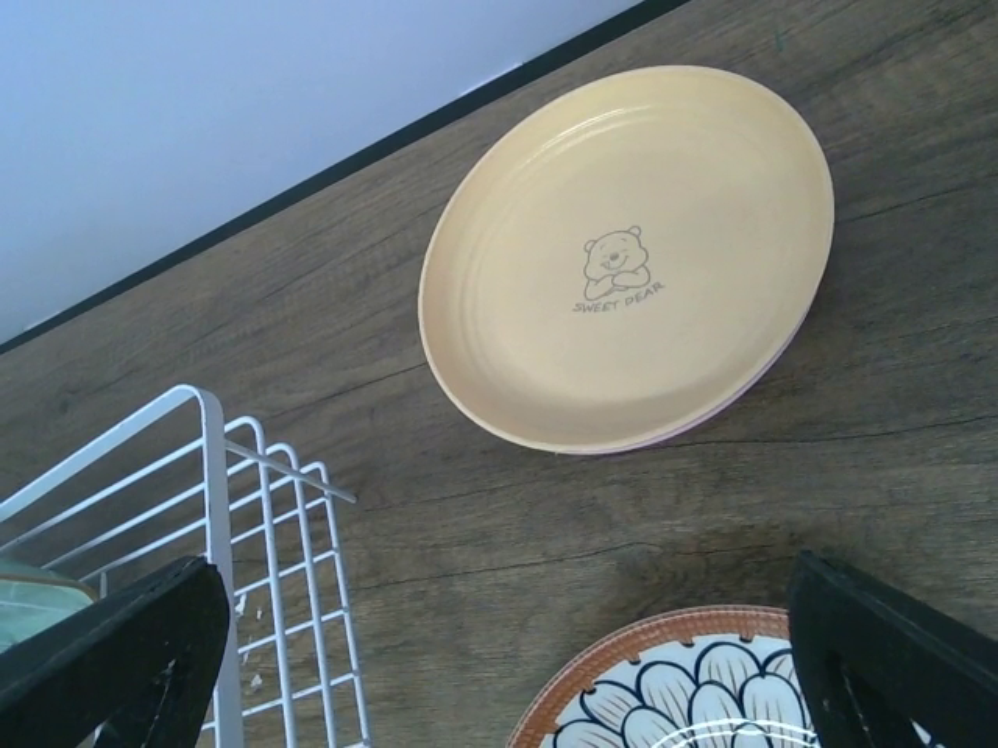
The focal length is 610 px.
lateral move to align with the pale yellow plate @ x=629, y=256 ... Right 61 millimeters
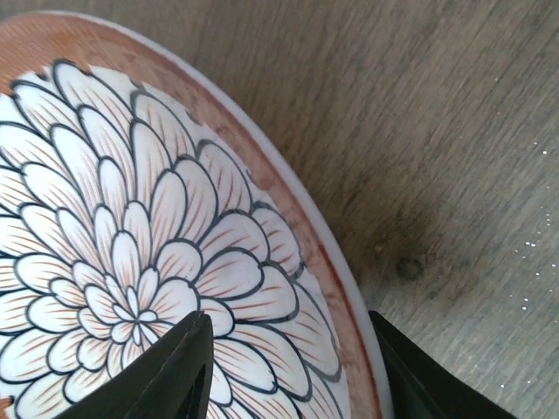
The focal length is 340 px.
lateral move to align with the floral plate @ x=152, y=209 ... Left 47 millimeters
